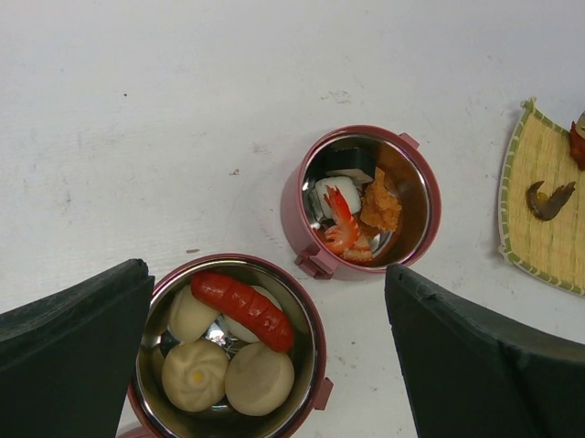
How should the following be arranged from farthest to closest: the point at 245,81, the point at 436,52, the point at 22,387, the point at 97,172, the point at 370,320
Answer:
the point at 436,52
the point at 245,81
the point at 370,320
the point at 97,172
the point at 22,387

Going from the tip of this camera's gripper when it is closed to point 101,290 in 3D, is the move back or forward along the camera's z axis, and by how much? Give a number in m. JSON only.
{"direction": "back", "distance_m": 0.042}

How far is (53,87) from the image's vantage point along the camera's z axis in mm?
382

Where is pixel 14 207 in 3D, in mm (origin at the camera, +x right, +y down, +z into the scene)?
(-253, -10, 348)

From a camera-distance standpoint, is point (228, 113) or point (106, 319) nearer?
point (106, 319)

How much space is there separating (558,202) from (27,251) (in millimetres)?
586

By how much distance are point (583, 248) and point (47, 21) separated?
2.186 feet

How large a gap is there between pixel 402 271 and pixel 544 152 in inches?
19.27

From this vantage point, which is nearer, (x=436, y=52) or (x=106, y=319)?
(x=106, y=319)

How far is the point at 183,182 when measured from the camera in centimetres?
39.4

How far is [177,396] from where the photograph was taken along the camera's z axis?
0.312 meters

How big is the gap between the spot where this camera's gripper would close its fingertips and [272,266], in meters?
0.155

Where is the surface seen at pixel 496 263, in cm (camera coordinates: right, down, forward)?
(23.8, 5.2, 46.6)

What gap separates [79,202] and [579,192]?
0.591 m

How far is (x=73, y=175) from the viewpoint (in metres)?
0.368

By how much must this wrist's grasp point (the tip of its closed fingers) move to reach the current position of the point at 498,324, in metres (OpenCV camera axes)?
(0.056, 0.005, -0.061)

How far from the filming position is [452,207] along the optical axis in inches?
18.48

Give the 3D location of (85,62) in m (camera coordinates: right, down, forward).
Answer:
(-0.212, -0.160, 0.396)

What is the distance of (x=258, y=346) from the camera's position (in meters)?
0.328

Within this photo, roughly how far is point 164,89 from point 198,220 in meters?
0.145

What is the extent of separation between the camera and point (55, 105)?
0.379m

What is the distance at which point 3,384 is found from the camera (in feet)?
0.226

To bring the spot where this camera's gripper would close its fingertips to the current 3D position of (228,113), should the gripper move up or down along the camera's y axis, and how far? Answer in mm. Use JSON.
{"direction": "up", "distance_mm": 132}

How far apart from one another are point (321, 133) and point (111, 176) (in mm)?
227

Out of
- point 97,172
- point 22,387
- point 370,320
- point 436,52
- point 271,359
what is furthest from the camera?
point 436,52

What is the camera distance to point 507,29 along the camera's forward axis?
0.565 meters
